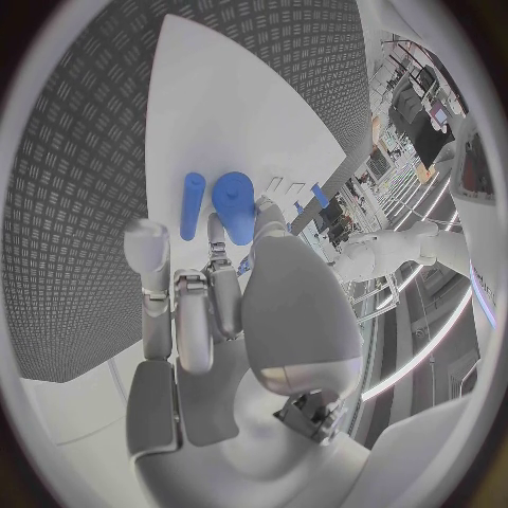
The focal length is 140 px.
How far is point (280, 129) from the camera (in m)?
0.103
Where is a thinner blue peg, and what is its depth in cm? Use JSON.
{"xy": [192, 206], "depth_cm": 8.9}
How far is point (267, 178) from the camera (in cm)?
14.8
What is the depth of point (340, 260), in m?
0.323
